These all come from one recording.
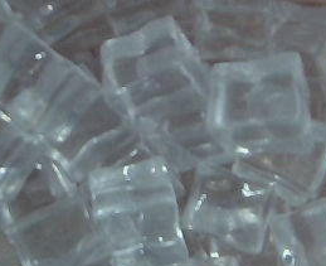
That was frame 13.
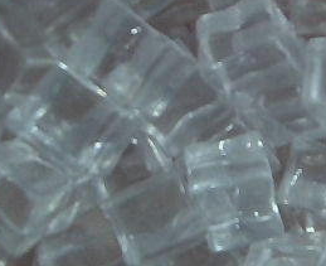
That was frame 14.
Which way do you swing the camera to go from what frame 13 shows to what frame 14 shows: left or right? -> left
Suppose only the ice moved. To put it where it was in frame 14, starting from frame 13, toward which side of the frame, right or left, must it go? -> right
